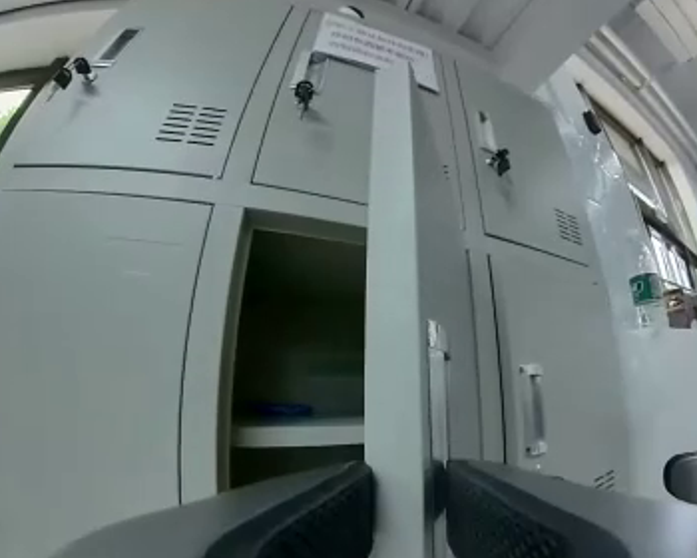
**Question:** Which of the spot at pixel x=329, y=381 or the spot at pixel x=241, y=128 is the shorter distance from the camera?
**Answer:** the spot at pixel x=241, y=128

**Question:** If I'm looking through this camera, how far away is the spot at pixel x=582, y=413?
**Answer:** 31.1 cm

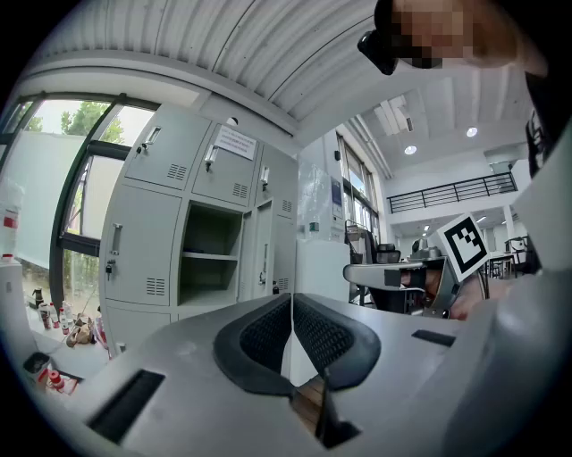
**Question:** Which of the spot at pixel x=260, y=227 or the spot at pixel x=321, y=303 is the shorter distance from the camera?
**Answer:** the spot at pixel x=321, y=303

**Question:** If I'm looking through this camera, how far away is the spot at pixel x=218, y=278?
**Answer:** 82.2 cm

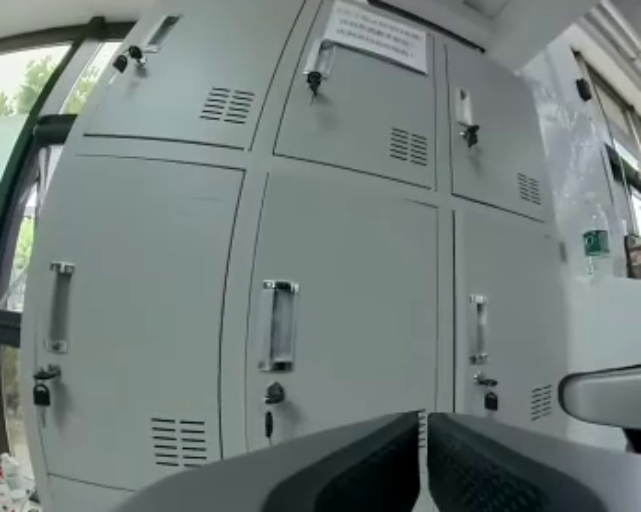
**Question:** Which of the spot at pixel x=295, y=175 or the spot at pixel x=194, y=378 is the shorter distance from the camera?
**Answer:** the spot at pixel x=194, y=378

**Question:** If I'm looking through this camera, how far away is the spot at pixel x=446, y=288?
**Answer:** 38.8 cm

